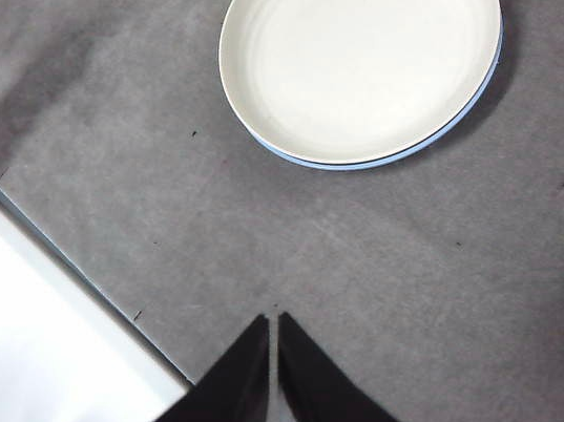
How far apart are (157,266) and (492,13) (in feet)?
0.996

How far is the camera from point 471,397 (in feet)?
0.929

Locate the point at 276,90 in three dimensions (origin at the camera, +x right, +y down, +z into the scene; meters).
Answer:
(-0.004, -0.097, 0.383)

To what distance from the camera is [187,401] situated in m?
0.080

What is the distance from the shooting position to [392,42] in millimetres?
365

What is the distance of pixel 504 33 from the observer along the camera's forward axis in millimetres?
349

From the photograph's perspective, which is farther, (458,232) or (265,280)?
(265,280)

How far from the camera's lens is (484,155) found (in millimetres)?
324

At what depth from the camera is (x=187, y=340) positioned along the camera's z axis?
35.0 cm

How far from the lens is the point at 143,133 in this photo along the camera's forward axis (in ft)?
1.386

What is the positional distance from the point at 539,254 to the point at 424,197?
77 millimetres

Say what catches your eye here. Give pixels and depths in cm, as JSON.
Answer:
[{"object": "white plate", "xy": [359, 59], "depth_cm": 37.0}, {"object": "desk", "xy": [399, 301], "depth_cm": 31.2}, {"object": "blue plate", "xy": [379, 162], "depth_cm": 32.6}]

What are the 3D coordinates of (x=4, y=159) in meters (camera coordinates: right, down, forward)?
(-0.277, -0.052, 0.469)

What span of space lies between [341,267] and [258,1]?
0.244 m

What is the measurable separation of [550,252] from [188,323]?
248 mm

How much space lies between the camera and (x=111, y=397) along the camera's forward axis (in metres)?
0.349

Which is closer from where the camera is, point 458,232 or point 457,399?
point 457,399

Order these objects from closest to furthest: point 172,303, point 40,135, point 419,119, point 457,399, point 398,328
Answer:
point 457,399, point 398,328, point 419,119, point 172,303, point 40,135
